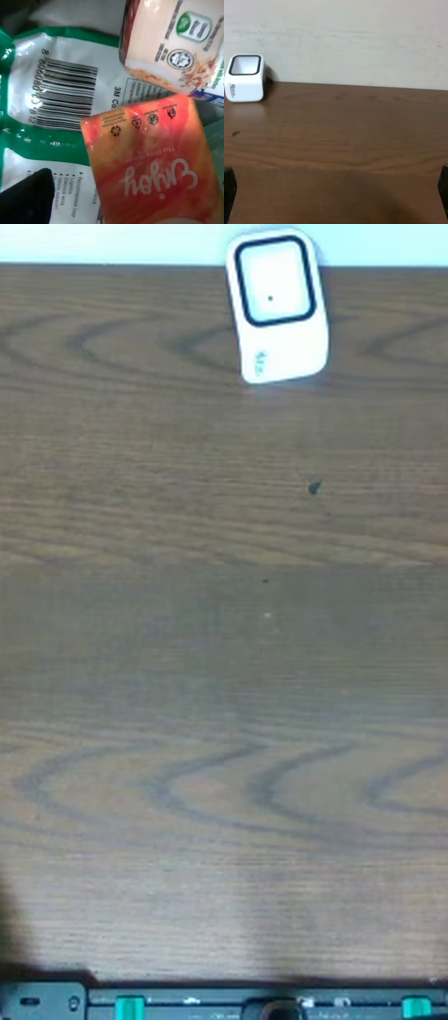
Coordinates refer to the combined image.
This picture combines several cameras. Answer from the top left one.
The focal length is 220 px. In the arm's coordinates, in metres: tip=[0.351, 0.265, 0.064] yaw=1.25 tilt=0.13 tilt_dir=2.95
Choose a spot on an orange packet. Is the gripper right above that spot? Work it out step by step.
Orange packet: at (151, 164)
Going straight down, the gripper lands at: (140, 182)
Error right in the image ≈ 0.004 m
Error up in the image ≈ 0.009 m
Image right, in the arm's axes = (cos(yaw), sin(yaw)) = (cos(1.25), sin(1.25)) = (0.315, 0.949)
Image up, in the arm's axes = (-sin(yaw), cos(yaw)) = (-0.949, 0.315)
Move = error right × image right + error up × image up = 0.004 × (0.315, 0.949) + 0.009 × (-0.949, 0.315) = (-0.007, 0.007) m
New position = tip + move = (0.351, 0.265) + (-0.007, 0.007) = (0.344, 0.272) m
Length of the move = √((-0.007)² + 0.007²) = 0.010 m
Lined up (within 0.02 m)? 0.010 < 0.02, so yes
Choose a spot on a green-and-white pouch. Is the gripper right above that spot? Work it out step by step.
Green-and-white pouch: at (51, 96)
Going straight down, the gripper lands at: (140, 182)
Error right in the image ≈ -0.047 m
Error up in the image ≈ 0.029 m
Image right, in the arm's axes = (cos(yaw), sin(yaw)) = (cos(1.25), sin(1.25)) = (0.315, 0.949)
Image up, in the arm's axes = (-sin(yaw), cos(yaw)) = (-0.949, 0.315)
Move = error right × image right + error up × image up = -0.047 × (0.315, 0.949) + 0.029 × (-0.949, 0.315) = (-0.042, -0.035) m
New position = tip + move = (0.351, 0.265) + (-0.042, -0.035) = (0.309, 0.230) m
Length of the move = √((-0.042)² + (-0.035)²) = 0.055 m
Lined up (within 0.02 m)? 0.055 ≥ 0.02, so no
